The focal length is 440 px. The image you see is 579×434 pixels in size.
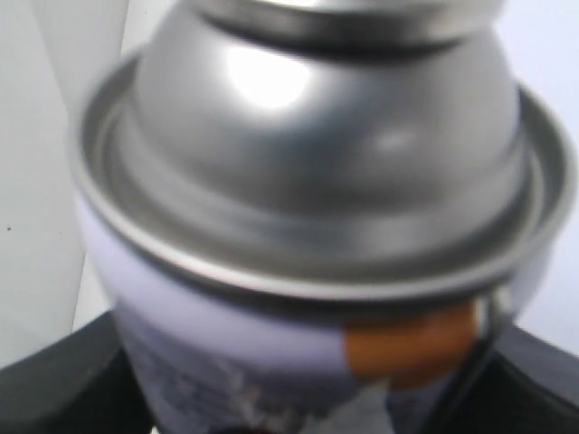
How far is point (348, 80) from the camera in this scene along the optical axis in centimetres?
20.7

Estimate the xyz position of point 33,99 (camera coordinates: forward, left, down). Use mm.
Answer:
(366, 207, -79)

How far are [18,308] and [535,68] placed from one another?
502 mm

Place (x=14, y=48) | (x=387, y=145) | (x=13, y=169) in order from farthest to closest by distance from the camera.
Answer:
(x=13, y=169) → (x=14, y=48) → (x=387, y=145)

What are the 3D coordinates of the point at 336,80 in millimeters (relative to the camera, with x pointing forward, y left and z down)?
(207, -23, -54)

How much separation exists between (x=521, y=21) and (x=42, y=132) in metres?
0.368

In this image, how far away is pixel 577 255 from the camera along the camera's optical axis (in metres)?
0.154

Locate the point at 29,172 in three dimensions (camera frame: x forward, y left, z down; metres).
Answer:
(0.394, 0.227, -0.022)

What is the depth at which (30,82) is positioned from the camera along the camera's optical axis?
0.357 meters

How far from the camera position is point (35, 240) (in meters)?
0.434

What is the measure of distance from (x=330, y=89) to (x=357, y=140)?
2.8cm

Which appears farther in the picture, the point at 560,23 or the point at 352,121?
the point at 352,121

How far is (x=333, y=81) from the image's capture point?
206 millimetres

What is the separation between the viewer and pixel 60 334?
0.520m

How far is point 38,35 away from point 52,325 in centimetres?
32.3

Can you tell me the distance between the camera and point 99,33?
1.226 feet

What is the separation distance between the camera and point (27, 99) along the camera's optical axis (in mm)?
363

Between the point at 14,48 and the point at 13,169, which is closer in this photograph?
the point at 14,48

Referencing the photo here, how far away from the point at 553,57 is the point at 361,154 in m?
0.077

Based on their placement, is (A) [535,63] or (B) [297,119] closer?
(A) [535,63]

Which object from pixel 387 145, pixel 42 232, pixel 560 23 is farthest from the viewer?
pixel 42 232

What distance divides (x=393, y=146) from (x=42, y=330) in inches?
18.57

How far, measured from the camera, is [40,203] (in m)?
0.418
